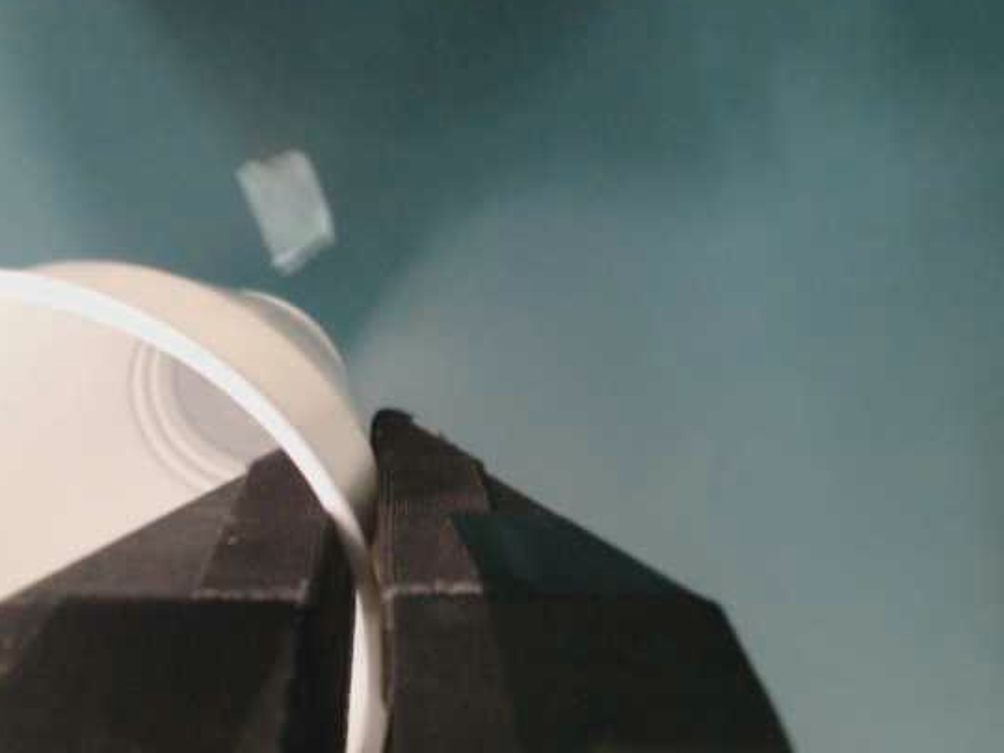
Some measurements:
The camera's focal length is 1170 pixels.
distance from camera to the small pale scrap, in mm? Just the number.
205

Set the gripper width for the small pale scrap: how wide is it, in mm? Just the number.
13

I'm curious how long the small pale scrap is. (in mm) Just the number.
18

